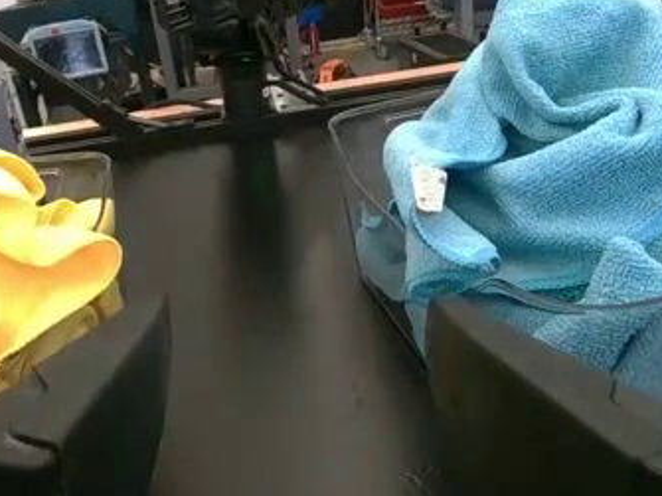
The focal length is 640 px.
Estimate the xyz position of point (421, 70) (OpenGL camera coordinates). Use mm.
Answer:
(117, 236, -854)

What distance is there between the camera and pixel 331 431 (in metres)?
0.322

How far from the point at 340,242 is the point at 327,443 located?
0.207 meters

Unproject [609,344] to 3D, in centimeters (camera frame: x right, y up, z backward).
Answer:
(9.7, -3.4, -24.2)

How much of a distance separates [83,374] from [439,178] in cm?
19.5

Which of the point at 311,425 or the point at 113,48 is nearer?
the point at 311,425

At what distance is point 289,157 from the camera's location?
0.677m

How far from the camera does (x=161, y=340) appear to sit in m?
0.091

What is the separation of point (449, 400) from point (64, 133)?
754 mm

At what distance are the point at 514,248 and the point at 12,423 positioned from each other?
24.3 cm

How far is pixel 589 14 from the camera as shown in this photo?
285 mm

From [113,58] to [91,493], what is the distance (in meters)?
2.710

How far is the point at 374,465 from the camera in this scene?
11.89 inches

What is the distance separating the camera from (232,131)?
73.4 cm

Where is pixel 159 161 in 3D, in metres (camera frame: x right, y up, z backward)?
(-0.197, 0.099, -0.705)

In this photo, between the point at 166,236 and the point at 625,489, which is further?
the point at 166,236

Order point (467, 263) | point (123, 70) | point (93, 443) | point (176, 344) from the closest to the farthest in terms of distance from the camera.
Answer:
1. point (93, 443)
2. point (467, 263)
3. point (176, 344)
4. point (123, 70)

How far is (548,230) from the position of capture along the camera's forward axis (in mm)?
269

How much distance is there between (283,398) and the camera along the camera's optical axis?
1.133ft

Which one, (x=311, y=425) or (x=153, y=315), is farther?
(x=311, y=425)

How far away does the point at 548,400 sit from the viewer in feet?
0.252

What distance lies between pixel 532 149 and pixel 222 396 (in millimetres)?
201

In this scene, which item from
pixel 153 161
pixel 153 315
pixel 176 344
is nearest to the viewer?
pixel 153 315
